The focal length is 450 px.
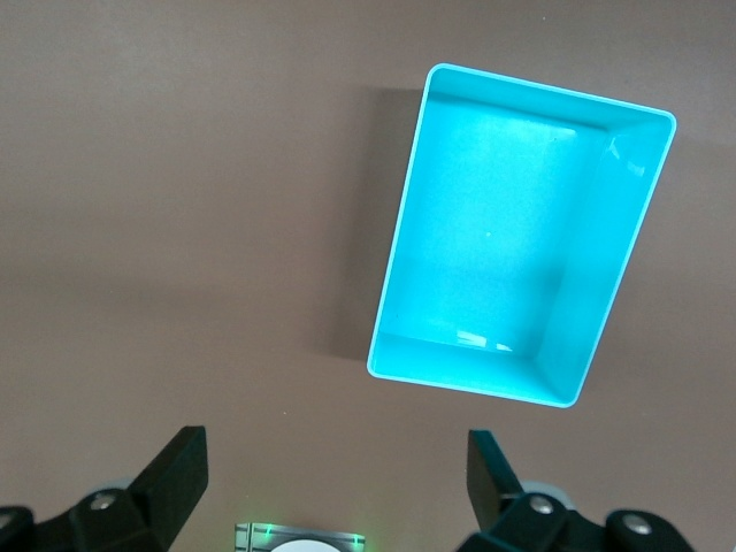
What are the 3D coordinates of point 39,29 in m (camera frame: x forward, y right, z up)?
(0.483, -0.361, 0.271)

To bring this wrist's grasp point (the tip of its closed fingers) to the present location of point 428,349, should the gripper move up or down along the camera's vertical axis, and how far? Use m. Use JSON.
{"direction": "down", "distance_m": 0.031}

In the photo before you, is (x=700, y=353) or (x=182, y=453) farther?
(x=700, y=353)

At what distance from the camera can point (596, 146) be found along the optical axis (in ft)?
1.703

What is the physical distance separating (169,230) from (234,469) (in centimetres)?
35.3

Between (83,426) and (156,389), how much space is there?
0.126 m

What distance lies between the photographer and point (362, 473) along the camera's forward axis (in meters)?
0.644

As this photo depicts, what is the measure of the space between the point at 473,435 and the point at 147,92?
1.738ft

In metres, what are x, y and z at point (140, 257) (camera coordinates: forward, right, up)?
(0.554, -0.287, 0.026)

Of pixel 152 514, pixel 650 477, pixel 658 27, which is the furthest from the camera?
pixel 650 477

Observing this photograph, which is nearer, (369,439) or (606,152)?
(606,152)

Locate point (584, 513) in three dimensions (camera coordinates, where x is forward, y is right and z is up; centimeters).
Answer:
(66.6, 32.3, -35.6)

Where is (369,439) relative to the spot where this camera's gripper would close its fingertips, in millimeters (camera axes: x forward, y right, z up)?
(465, 9, -170)

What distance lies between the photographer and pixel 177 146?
1.698 feet

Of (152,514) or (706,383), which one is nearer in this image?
(152,514)

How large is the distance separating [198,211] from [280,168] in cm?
11.3

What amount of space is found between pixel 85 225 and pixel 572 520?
60.5 cm

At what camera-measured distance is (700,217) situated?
0.544 m

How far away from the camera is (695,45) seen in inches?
19.33

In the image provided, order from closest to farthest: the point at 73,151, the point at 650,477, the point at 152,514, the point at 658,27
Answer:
the point at 152,514 < the point at 658,27 < the point at 73,151 < the point at 650,477

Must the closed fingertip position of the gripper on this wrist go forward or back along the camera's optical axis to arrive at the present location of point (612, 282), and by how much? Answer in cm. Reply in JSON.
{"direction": "forward", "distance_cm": 29.5}

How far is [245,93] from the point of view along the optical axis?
0.502m

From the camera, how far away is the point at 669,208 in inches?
21.28

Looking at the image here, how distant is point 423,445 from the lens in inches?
24.88

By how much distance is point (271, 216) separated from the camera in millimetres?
541

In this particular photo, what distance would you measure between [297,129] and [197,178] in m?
0.134

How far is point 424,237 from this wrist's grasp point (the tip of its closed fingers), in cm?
40.7
